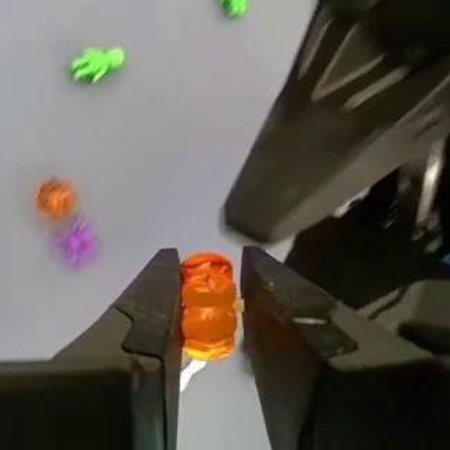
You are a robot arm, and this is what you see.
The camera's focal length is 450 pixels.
### Suppose a fan blew on the purple spider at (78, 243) from the side that faces the centre of the picture. Which way would it get pushed, right or left?
Left.

### Does the right side of the frame lie nearer to the purple spider than the left side does?
No.

